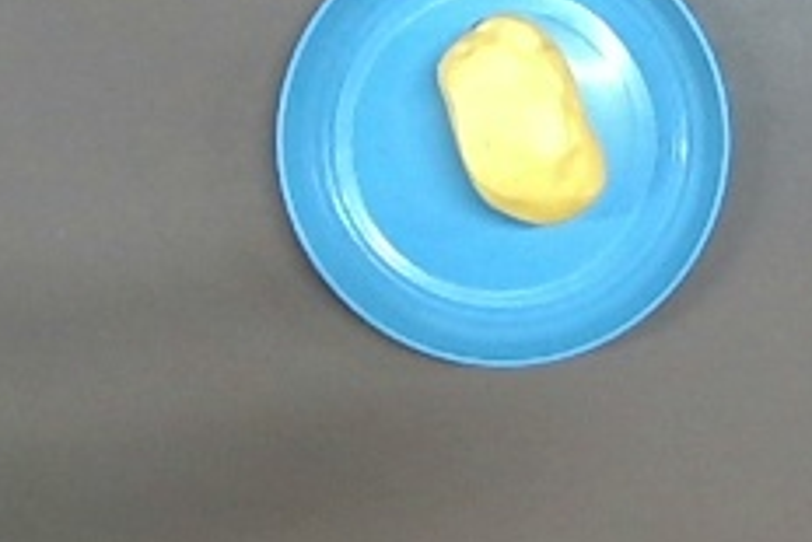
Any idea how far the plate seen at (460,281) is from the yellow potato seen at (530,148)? Estimated: 81 mm.
